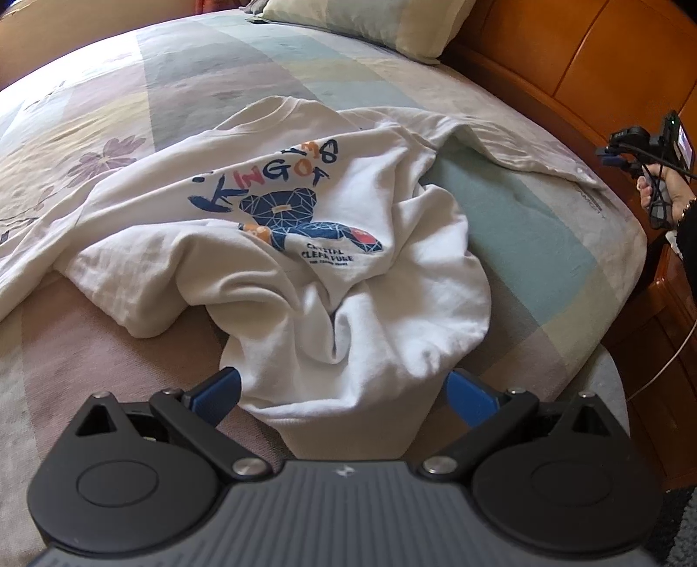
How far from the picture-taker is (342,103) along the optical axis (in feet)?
1.354

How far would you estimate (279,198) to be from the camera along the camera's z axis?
0.885 feet

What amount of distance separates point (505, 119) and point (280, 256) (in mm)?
566

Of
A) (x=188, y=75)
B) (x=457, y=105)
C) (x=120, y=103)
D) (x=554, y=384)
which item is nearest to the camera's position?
(x=554, y=384)

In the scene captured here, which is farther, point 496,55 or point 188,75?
point 496,55

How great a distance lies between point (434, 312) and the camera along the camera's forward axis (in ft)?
0.741

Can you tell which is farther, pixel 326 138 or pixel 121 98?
pixel 121 98

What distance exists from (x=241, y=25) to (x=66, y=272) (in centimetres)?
94.4

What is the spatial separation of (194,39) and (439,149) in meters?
0.727

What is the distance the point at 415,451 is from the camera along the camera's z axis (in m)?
0.187

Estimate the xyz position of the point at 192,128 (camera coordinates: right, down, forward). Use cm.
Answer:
(-18.8, -20.3, 32.9)

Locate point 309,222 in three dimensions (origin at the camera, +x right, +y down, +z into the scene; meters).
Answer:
(-0.030, -0.059, 0.264)

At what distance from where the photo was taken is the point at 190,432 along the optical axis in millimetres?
72

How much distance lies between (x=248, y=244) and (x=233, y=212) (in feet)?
0.315

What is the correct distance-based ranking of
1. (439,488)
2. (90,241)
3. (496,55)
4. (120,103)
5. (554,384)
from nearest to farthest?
(439,488)
(90,241)
(554,384)
(120,103)
(496,55)

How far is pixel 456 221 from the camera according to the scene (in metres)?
0.270

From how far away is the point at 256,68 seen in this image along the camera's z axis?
1.499 ft

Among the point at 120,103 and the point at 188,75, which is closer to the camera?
the point at 120,103

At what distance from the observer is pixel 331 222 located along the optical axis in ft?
0.855

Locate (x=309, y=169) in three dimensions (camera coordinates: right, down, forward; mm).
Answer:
(-34, -114, 282)

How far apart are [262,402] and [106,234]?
18.7 cm

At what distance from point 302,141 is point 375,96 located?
22.6 cm

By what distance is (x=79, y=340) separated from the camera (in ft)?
0.582
